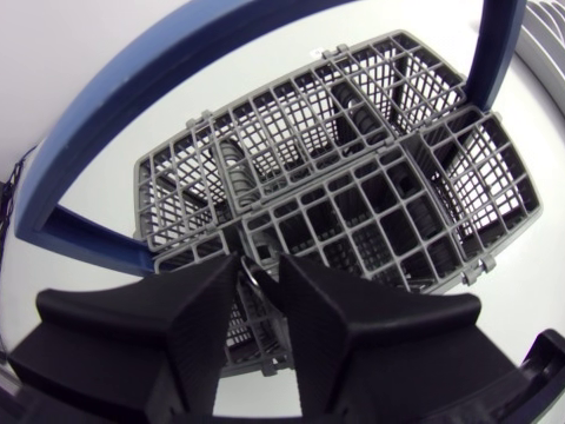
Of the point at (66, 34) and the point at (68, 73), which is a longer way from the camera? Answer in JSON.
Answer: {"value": "point at (68, 73)"}
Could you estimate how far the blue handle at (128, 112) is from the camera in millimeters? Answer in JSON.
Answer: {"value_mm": 48}
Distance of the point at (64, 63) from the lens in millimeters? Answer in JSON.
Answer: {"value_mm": 355}
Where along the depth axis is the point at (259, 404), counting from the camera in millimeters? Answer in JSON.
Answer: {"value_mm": 207}
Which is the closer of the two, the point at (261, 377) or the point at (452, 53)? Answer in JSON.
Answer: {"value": "point at (261, 377)"}
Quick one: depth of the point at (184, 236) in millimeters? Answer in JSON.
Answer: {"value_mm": 128}
